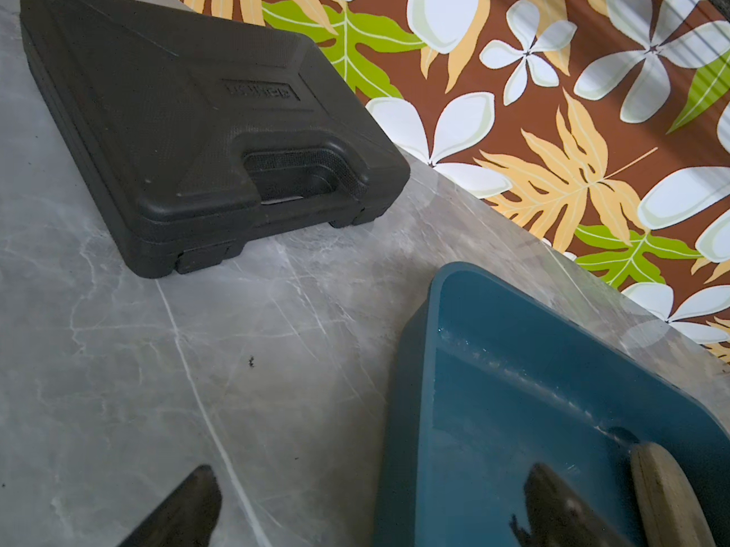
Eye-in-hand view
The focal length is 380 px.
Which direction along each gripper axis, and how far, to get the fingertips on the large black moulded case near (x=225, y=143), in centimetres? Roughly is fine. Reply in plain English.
Shift 9 cm to the left, 5 cm up and 18 cm forward.
